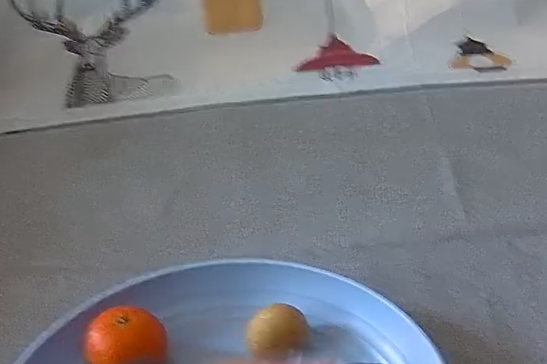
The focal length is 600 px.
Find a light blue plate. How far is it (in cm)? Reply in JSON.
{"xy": [204, 305], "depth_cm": 30.2}
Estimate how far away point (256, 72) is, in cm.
56.2
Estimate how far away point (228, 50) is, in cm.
58.6
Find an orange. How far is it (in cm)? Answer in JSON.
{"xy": [125, 337], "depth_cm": 26.6}
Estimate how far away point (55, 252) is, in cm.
38.6
